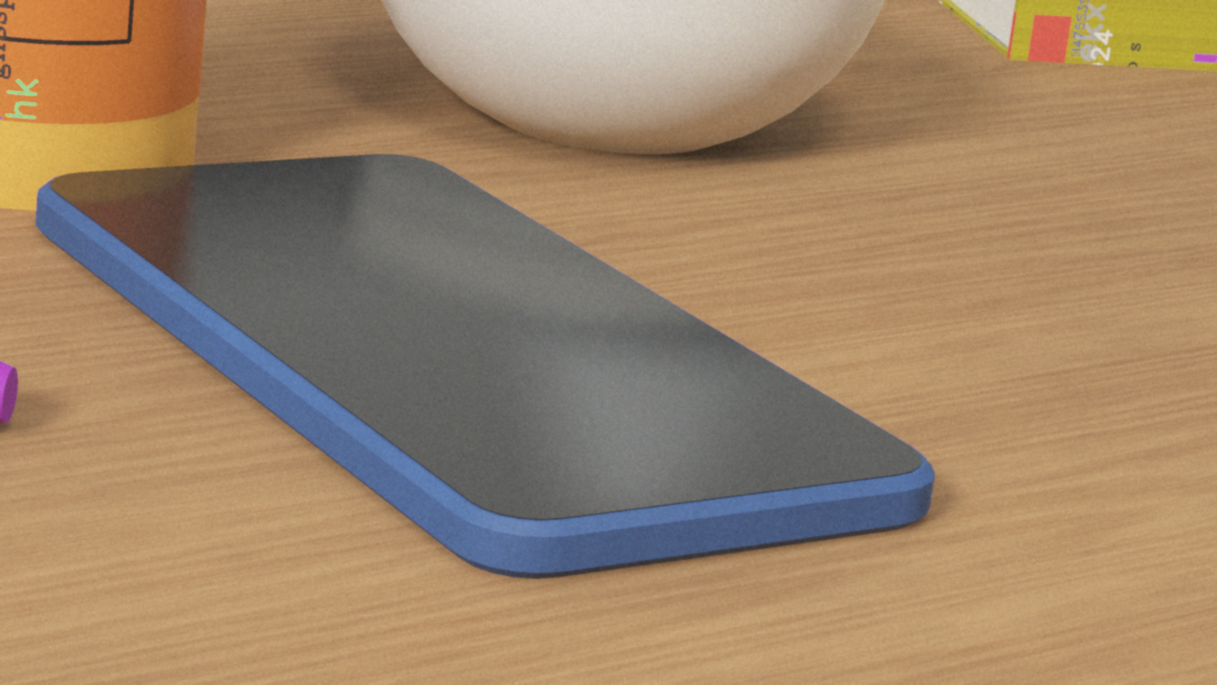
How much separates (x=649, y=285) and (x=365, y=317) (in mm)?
71

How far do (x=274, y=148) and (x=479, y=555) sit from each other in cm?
19.0

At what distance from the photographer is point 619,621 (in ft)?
1.431

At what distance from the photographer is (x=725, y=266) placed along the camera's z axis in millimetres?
582

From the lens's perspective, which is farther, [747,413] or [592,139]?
[592,139]

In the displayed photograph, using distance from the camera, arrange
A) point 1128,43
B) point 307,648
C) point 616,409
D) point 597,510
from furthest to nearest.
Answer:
1. point 1128,43
2. point 616,409
3. point 597,510
4. point 307,648

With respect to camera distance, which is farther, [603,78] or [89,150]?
[603,78]

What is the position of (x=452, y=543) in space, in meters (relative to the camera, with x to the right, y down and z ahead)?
(-0.020, 0.026, 0.448)

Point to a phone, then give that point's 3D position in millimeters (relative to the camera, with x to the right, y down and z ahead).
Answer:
(482, 365), at (-18, 3, 497)

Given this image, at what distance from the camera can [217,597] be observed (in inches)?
16.90

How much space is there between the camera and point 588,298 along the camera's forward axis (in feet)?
1.743

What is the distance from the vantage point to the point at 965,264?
23.57 inches

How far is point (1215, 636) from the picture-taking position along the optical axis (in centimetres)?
45.3

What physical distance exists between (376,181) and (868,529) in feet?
0.460

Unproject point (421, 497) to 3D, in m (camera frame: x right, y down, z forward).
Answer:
(-0.025, 0.020, 0.454)

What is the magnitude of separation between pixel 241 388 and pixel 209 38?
0.662ft

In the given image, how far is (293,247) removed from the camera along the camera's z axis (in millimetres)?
539

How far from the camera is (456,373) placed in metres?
0.493
